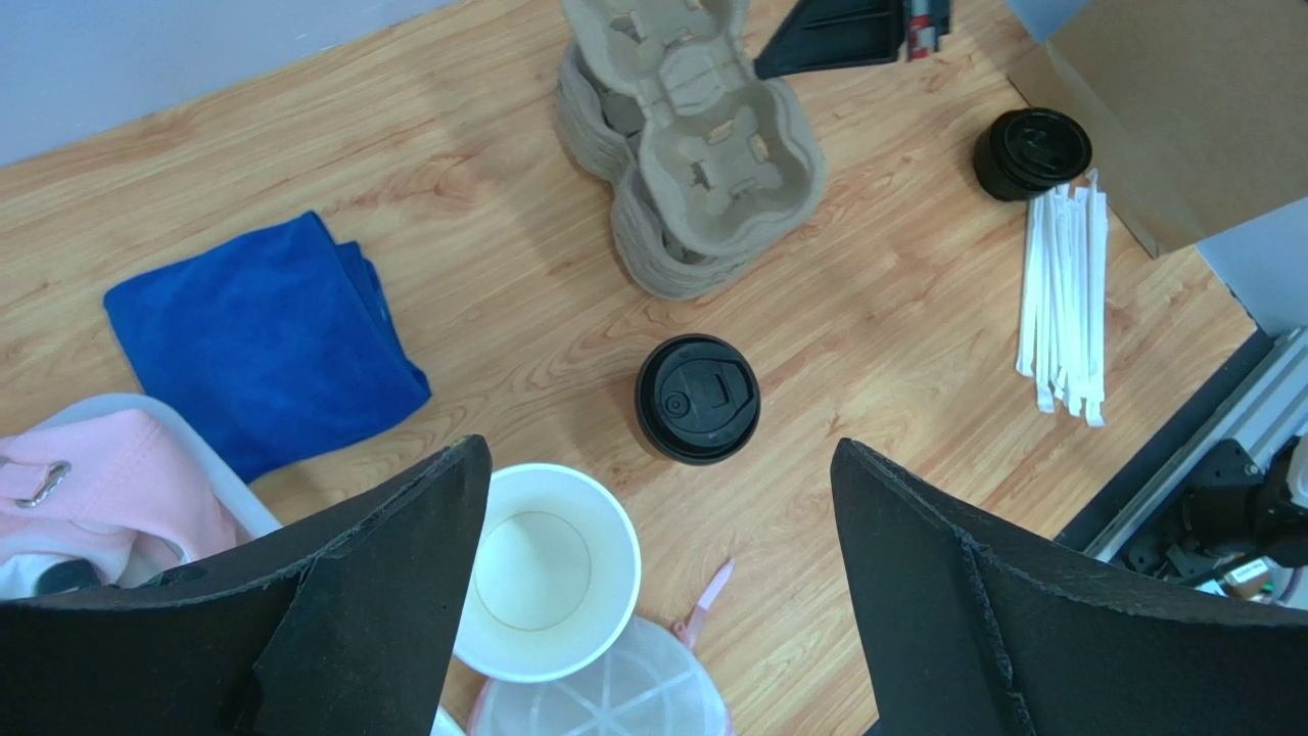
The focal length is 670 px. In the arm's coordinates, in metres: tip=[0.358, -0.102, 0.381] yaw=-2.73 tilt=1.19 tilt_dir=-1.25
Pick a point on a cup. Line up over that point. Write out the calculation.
Cup: at (556, 568)
Going straight down, the gripper lands at: (573, 529)
Gap right in the picture ~ -0.008 m
Gap up in the picture ~ -0.021 m
Picture right, in the arm's axes = (cos(yaw), sin(yaw)) = (cos(-2.73), sin(-2.73)) = (-0.916, -0.400)
Picture up, in the arm's axes = (-sin(yaw), cos(yaw)) = (0.400, -0.916)
Move = gap right * picture right + gap up * picture up = -0.008 * (-0.916, -0.400) + (-0.021) * (0.400, -0.916) = (-0.001, 0.022) m
Goal = tip + move = (0.358, -0.102) + (-0.001, 0.022) = (0.357, -0.080) m
Length of the move = sqrt((-0.001)**2 + 0.022**2) = 0.022 m
Lined up already (within 0.02 m)? 0.022 >= 0.02, so no
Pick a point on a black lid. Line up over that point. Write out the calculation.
Black lid: at (697, 384)
Going straight down, the gripper lands at: (573, 529)
Gap right in the picture ~ 0.081 m
Gap up in the picture ~ 0.098 m
Picture right, in the arm's axes = (cos(yaw), sin(yaw)) = (cos(-2.73), sin(-2.73)) = (-0.916, -0.400)
Picture up, in the arm's axes = (-sin(yaw), cos(yaw)) = (0.400, -0.916)
Move = gap right * picture right + gap up * picture up = 0.081 * (-0.916, -0.400) + 0.098 * (0.400, -0.916) = (-0.035, -0.122) m
Goal = tip + move = (0.358, -0.102) + (-0.035, -0.122) = (0.323, -0.224) m
Length of the move = sqrt((-0.035)**2 + (-0.122)**2) = 0.127 m
Lined up already (within 0.02 m)? 0.127 >= 0.02, so no
